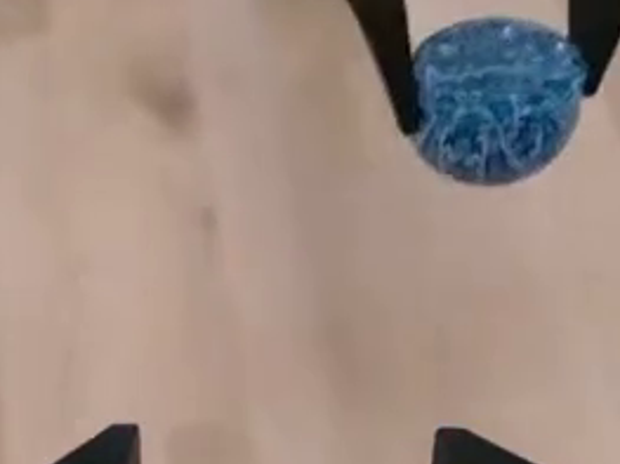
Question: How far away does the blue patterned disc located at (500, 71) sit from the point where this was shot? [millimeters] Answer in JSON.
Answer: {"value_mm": 276}

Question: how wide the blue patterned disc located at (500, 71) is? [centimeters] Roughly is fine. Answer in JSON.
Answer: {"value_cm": 6}

